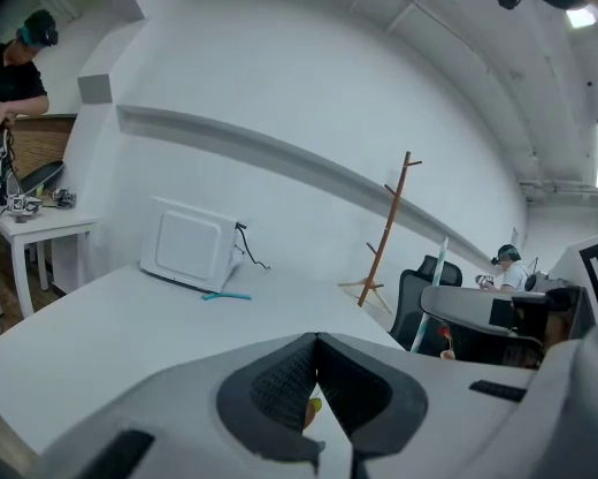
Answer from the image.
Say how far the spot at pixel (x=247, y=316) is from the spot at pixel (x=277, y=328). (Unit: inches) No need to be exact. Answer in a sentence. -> The Euclidean distance from the spot at pixel (x=247, y=316) to the spot at pixel (x=277, y=328) measures 4 in.
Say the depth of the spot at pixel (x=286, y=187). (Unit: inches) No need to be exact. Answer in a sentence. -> In this image, the depth of the spot at pixel (x=286, y=187) is roughly 43 in.
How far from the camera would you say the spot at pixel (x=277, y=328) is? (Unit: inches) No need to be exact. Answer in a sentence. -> The camera sees the spot at pixel (x=277, y=328) at a depth of 18 in.
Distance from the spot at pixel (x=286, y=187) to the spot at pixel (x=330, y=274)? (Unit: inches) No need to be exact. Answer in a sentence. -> A straight line from the spot at pixel (x=330, y=274) to the spot at pixel (x=286, y=187) would be 26 in long.
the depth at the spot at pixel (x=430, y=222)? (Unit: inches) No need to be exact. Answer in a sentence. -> Seen from the camera, the spot at pixel (x=430, y=222) lies at a depth of 52 in.
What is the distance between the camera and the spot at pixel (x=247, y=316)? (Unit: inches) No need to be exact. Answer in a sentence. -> Measured from the camera, the spot at pixel (x=247, y=316) is 19 in away.
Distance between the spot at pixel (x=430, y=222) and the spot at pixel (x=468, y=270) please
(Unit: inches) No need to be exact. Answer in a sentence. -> The actual distance between the spot at pixel (x=430, y=222) and the spot at pixel (x=468, y=270) is close to 38 in.
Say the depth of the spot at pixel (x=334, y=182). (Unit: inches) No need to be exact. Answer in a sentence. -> The spot at pixel (x=334, y=182) lies at roughly 45 in from the camera.
